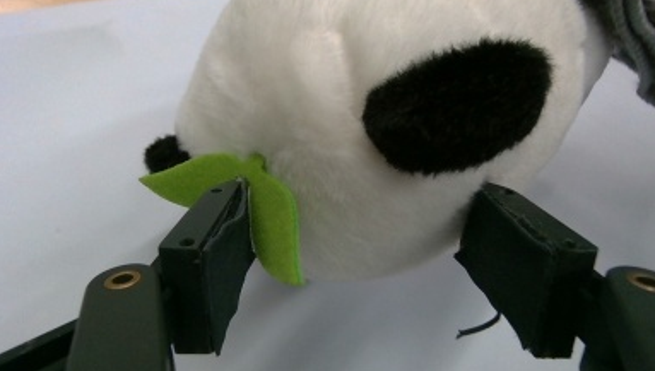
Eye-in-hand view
- Looking at this photo, what's the depth of the spot at <29, 264>, in centimetres? Tell me briefly.
- That's 15.3 centimeters.
- How much is the distance from the spot at <317, 74> to the spot at <29, 264>, in centimetres? Tell me briefly.
- About 14.6 centimeters, straight-line.
- Depth of the spot at <255, 153> from the viewer, in centimetres? Tell me briefly.
- It's about 11.5 centimeters away.
- Give me the depth of the spot at <113, 69>. Answer in centimetres. Tell me briefly.
- The spot at <113, 69> sits about 24.3 centimeters away.
- Which has the lower depth value, the spot at <621, 151> or the spot at <317, 74>? Tell me briefly.
- Pretty sure it's the spot at <317, 74>.
- What's the camera-distance offset of the spot at <361, 197> beyond the spot at <577, 308>, in centimetres? Tell me briefly.
- 3.8 centimeters.
- how far is it the spot at <577, 308> to the spot at <255, 153>
Answer in centimetres. Tell me briefly.
- Around 8.9 centimeters.
- Let me check the distance from the spot at <621, 151> to the spot at <361, 197>. Answer in centimetres. Tell me briefly.
- They're about 32.0 centimeters apart.
